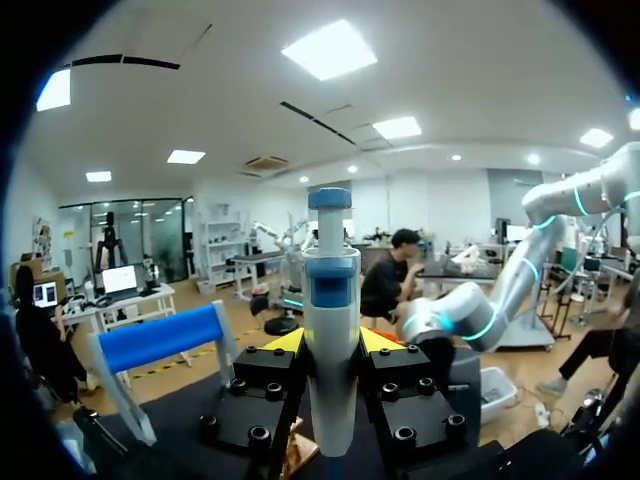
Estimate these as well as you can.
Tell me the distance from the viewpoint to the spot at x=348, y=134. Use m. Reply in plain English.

I'd estimate 2.97 metres.

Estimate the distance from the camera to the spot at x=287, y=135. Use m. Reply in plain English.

2.87 metres, roughly.

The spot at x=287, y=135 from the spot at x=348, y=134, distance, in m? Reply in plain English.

I'd say 0.95 metres.

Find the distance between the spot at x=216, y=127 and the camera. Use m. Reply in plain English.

It's 2.23 metres away.

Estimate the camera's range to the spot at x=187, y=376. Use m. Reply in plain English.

Around 1.29 metres.

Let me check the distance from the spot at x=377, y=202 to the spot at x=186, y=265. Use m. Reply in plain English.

It comes to 5.52 metres.

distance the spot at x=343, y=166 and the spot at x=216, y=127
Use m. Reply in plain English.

~2.91 metres

